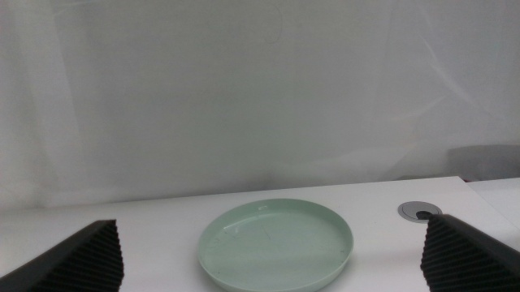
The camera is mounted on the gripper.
Q: lateral offset of the mint bowl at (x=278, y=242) from the end effector's fingertips. Should be 1.7 cm to the right.
How far forward must the end effector still travel before its fingertips draw level with the mint bowl? 29.1 cm from the fingertips.
